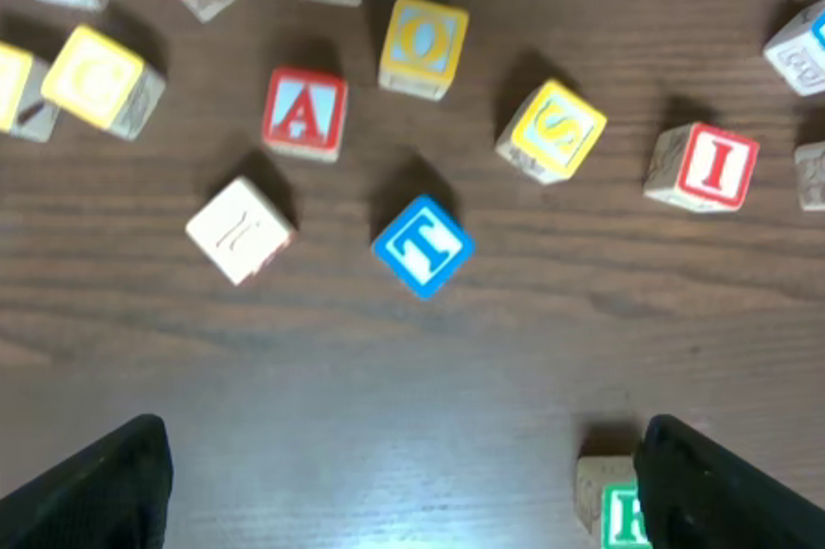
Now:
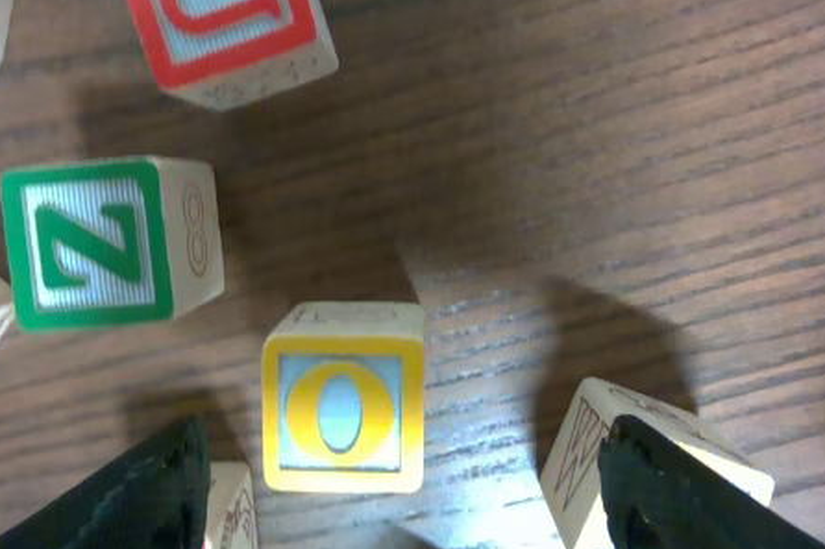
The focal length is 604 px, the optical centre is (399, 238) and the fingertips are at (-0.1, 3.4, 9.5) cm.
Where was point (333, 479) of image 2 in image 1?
[412, 70]
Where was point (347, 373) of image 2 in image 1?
[430, 22]
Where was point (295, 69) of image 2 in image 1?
out of view
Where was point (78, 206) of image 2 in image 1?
out of view
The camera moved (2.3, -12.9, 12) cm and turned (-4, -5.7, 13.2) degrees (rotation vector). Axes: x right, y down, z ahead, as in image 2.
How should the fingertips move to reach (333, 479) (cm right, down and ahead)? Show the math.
Match in image 1: (412, 70)
Lens distortion: small
With the camera's turn undone = (412, 70) rotated by (4, 5.7, -13.2) degrees = (428, 18)
Shift in y = 18 - 479 = -461 px
Pixels from centre = 18 - 238 = -220 px
Depth = (focal length * move down - pixels from centre * move ahead) / shift = (604 * (-12.9) - (-220) * 12) / (-461) = (-7791.6 - (-2640)) / (-461) = -5151.6 / (-461) = 11.2 cm
Right of the camera = (x - centre x) * depth / focal length = (333 - 399) * 11.2 / 604 = -1.2 cm
Down from the camera = (y - centre y) * depth / focal length = (479 - 238) * 11.2 / 604 = 4.5 cm
Offset = (right, down, depth) - fingertips = (-1.2, 4.5, 11.2) - (-0.1, 3.4, 9.5) = (-1.1, 1.1, 1.7) cm
Would the fingertips close on that exact spot? maybe
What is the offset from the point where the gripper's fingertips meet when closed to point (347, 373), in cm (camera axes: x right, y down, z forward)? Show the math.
Match in image 1: (430, 22)
Lens distortion: small
With the camera's turn undone = (430, 22) rotated by (4, 5.7, -13.2) degrees = (435, -36)
Shift in y = -36 - 373 = -409 px
Pixels from centre = -36 - 238 = -274 px
Depth = (focal length * move down - pixels from centre * move ahead) / shift = (604 * (-12.9) - (-274) * 12) / (-409) = (-7791.6 - (-3288)) / (-409) = -4503.6 / (-409) = 11.0 cm
Right of the camera = (x - centre x) * depth / focal length = (347 - 399) * 11.0 / 604 = -0.9 cm
Down from the camera = (y - centre y) * depth / focal length = (373 - 238) * 11.0 / 604 = 2.5 cm
Offset = (right, down, depth) - fingertips = (-0.9, 2.5, 11.0) - (-0.1, 3.4, 9.5) = (-0.8, -0.9, 1.5) cm
Would the fingertips close on that exact spot? no
